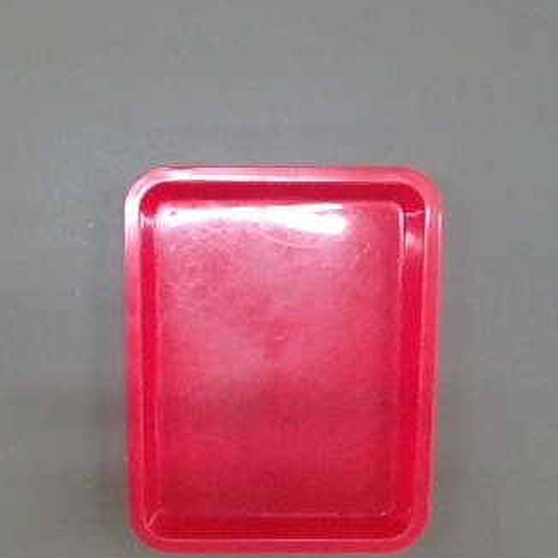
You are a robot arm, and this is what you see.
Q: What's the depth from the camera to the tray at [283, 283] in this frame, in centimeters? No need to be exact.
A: Around 58 cm.
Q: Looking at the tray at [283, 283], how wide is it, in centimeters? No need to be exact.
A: 26 cm wide.
